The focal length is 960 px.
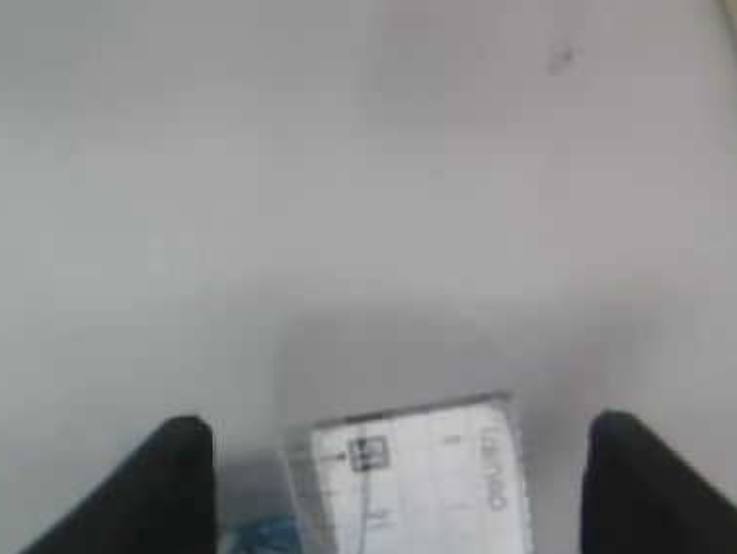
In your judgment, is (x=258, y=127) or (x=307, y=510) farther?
(x=258, y=127)

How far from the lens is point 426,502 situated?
12.0 centimetres

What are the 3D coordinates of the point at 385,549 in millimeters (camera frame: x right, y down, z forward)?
(2, 34, 122)

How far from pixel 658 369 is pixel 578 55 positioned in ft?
0.168

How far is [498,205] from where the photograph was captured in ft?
0.485

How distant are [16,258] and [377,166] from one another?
0.056 metres

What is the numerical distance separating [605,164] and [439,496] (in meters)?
0.059

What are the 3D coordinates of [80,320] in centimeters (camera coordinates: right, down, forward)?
(-4.4, 0.7, 14.9)

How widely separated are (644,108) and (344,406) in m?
0.066

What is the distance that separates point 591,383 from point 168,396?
0.219 ft

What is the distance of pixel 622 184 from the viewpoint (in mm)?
148

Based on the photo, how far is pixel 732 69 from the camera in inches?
5.71

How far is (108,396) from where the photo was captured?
0.495 feet

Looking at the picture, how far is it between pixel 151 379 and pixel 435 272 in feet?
0.155

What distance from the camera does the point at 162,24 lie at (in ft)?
0.463

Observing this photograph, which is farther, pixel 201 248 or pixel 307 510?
pixel 201 248

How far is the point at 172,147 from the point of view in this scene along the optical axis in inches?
5.68

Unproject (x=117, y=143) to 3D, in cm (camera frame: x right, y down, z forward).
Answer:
(-3.8, -2.0, 14.4)

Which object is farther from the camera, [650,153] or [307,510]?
[650,153]

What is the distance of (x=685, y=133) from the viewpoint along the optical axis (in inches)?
5.78

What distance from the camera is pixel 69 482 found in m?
0.153
